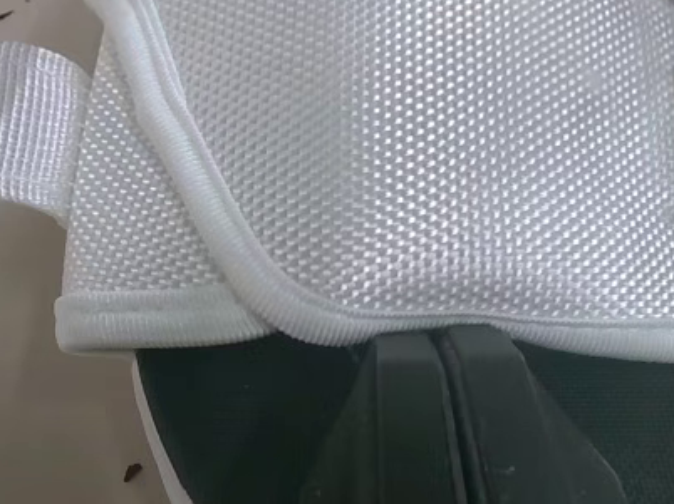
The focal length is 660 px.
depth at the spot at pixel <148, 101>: 10.8 cm.
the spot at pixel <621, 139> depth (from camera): 10.7 cm.
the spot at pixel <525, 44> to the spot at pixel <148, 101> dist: 6.1 cm.
